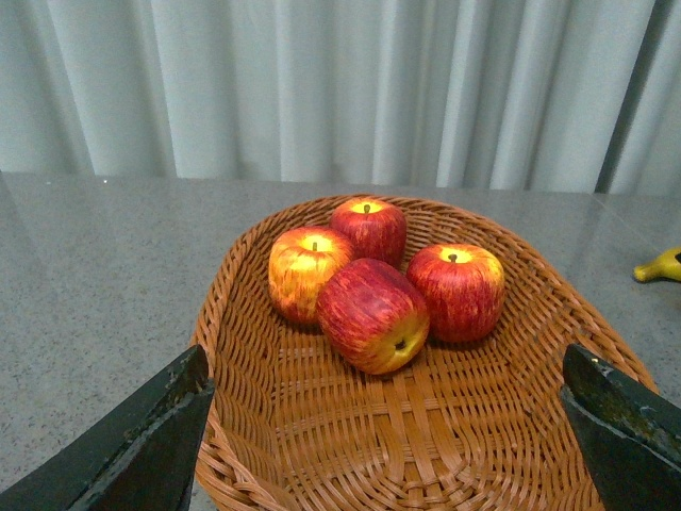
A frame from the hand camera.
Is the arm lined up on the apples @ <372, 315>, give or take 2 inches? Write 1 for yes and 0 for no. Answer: 0
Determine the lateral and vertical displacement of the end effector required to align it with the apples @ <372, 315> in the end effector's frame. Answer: 0.4 inches to the right and 3.3 inches down
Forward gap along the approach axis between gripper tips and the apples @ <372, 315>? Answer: 4.9 inches
